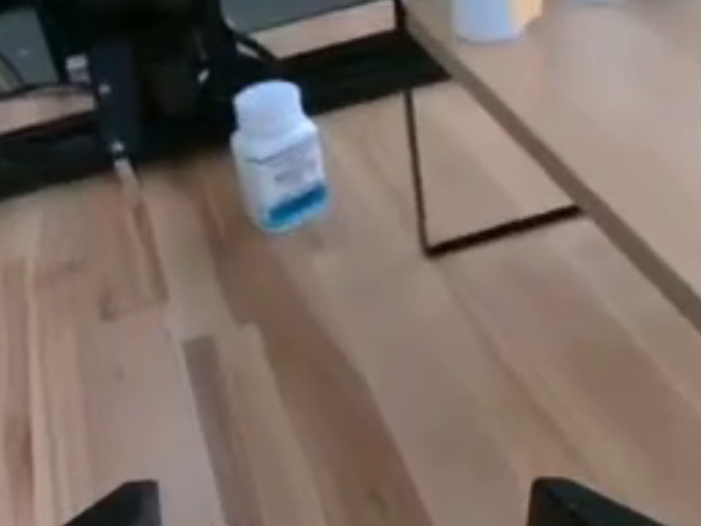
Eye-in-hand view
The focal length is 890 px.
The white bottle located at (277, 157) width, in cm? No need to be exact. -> Looks like 5 centimeters.
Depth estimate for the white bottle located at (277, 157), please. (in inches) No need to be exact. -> 21 inches.
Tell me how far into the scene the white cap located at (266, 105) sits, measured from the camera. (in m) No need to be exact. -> Looks like 0.52 meters.
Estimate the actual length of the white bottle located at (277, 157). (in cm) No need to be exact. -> close to 9 centimeters
